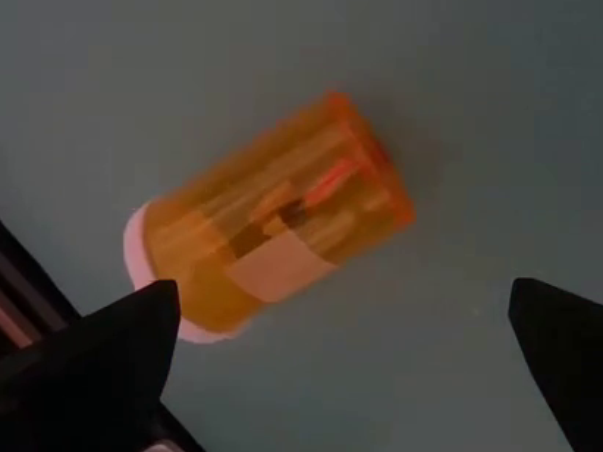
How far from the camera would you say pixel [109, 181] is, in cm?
15.0 cm
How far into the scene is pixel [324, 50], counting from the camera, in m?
0.123 m
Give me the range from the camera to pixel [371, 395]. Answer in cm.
15.3 cm
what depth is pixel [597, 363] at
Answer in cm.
7.9 cm
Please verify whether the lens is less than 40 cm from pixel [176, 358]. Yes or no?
yes
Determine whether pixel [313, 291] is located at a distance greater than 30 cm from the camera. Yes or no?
no
